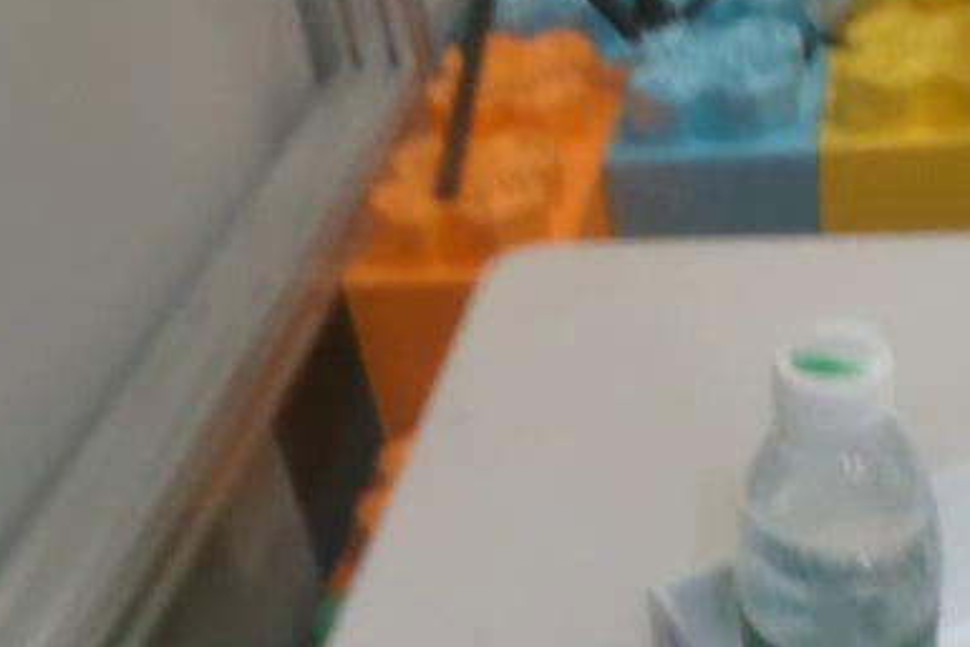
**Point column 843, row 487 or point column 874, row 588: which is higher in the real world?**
Point column 843, row 487

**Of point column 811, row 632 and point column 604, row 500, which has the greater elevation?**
Point column 811, row 632

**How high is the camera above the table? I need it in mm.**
423mm

